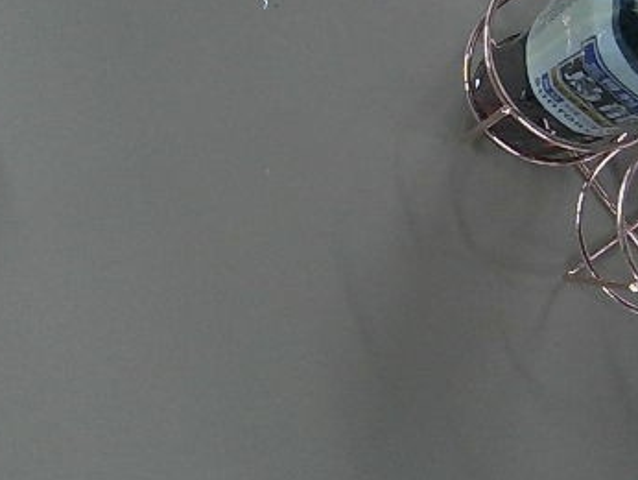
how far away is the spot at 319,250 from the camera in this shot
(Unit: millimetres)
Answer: 448mm
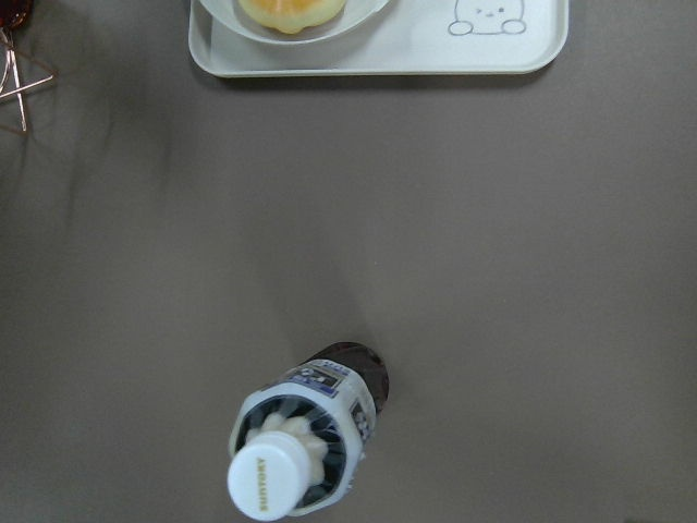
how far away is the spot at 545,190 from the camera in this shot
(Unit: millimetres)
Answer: 390mm
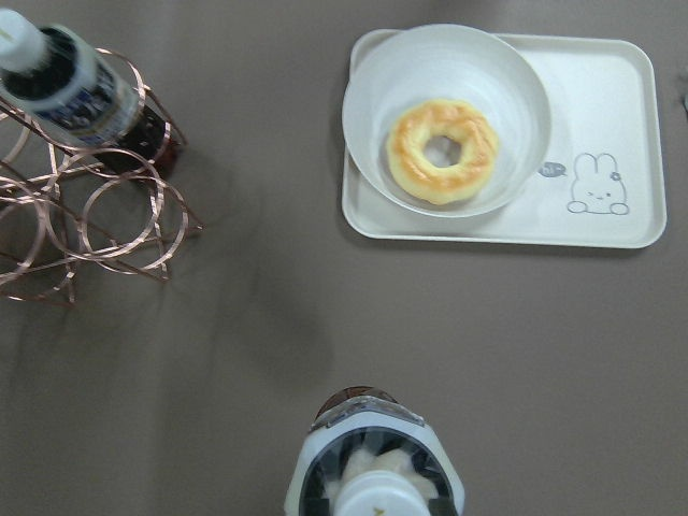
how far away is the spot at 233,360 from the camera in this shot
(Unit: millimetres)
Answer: 463mm
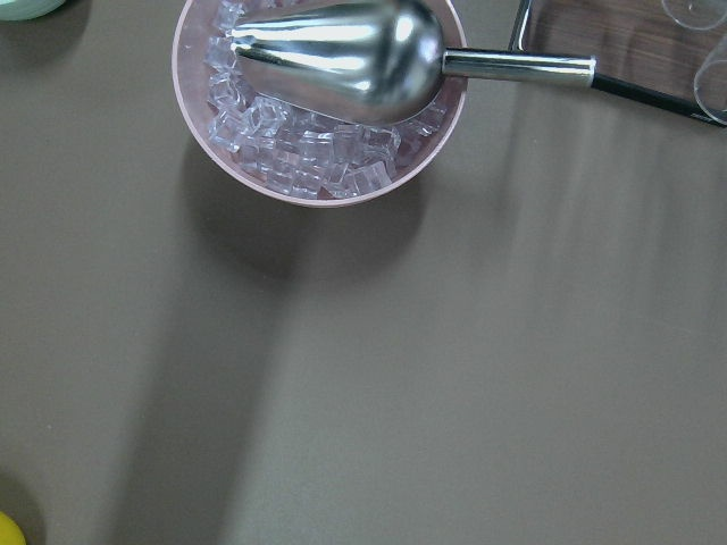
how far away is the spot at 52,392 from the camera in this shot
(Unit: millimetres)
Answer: 413mm
